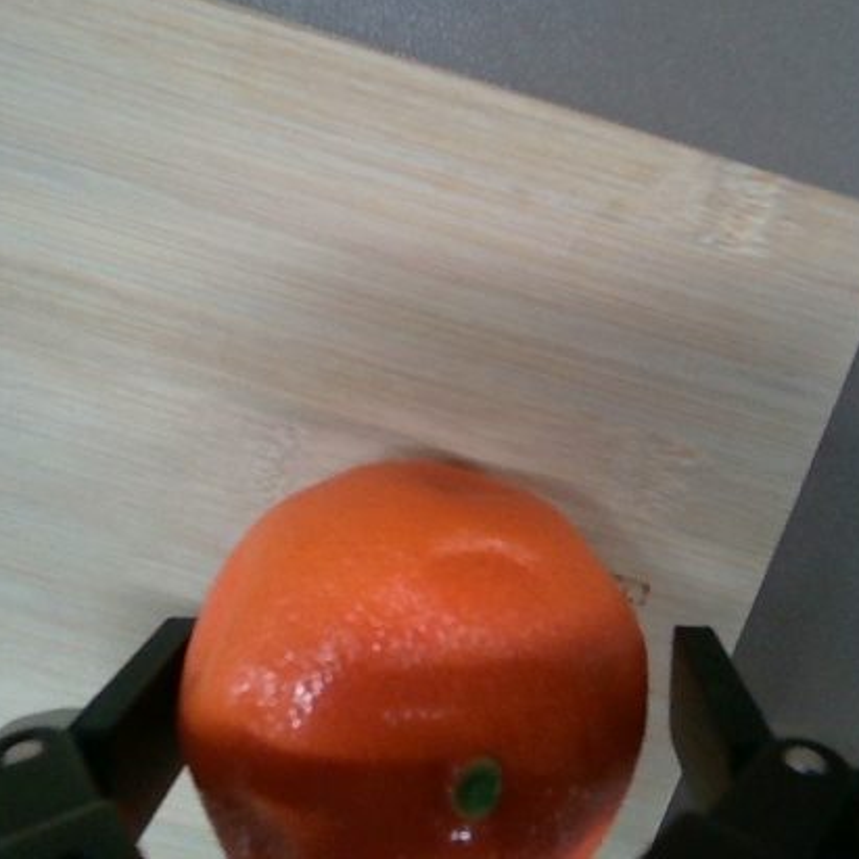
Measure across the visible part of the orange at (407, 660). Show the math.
Actual size ~ 7.2 cm
Opposite edges: (187, 660), (644, 660)
Size in pixels = 644 - 187 = 457 px
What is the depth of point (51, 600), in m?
0.172
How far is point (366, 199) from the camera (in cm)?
15.2
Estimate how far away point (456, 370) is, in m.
0.159
